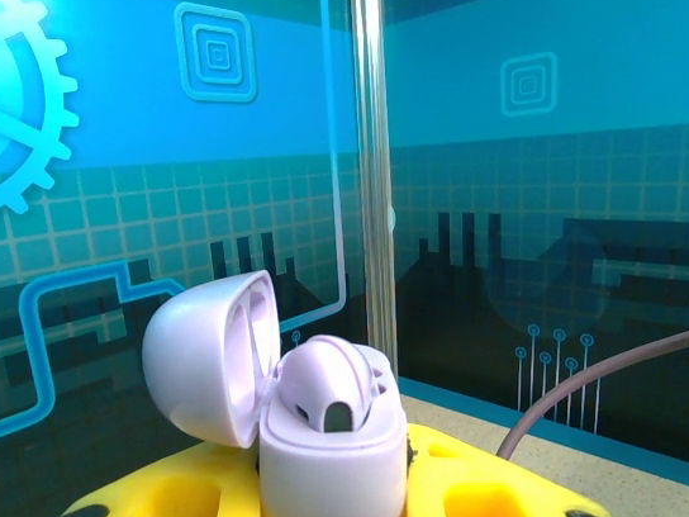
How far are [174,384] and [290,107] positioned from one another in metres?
0.715

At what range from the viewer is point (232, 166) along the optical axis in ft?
2.191

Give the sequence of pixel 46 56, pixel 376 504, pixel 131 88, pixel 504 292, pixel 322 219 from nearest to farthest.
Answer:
1. pixel 376 504
2. pixel 46 56
3. pixel 131 88
4. pixel 504 292
5. pixel 322 219

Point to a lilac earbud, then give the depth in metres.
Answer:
(331, 379), 0.063 metres

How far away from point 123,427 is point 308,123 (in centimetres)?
49.7

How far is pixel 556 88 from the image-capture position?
0.649 metres

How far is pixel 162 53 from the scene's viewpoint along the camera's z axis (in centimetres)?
58.5

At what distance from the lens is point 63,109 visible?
51.0 cm

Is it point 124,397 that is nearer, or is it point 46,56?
point 46,56

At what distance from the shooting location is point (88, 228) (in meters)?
0.535

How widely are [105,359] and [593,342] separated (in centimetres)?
62.5

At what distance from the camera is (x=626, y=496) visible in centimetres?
55.0

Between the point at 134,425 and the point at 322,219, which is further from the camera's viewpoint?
the point at 322,219

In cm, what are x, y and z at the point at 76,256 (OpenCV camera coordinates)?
(-29.3, -0.2, 52.8)

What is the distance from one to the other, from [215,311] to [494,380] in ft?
2.581

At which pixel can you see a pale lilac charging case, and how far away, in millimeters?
(331,491), 57 millimeters

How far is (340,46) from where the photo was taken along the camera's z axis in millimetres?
797

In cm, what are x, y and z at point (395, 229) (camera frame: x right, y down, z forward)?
(8.8, -4.9, 86.3)

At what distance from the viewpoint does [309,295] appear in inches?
31.14
